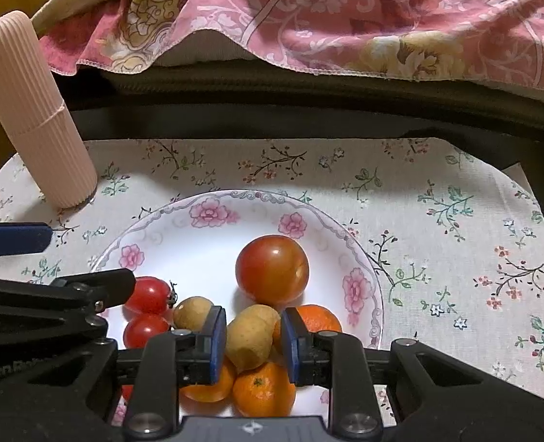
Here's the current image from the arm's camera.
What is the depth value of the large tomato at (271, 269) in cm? ~19.1 cm
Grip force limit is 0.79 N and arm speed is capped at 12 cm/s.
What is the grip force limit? The grip force limit is 0.79 N.
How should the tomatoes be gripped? Gently, so they don't get squashed.
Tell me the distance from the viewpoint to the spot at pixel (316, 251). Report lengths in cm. ~22.4 cm
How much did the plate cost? Can't tell from the photo.
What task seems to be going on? The gripper seems to be picking up or placing small fruits on a plate.
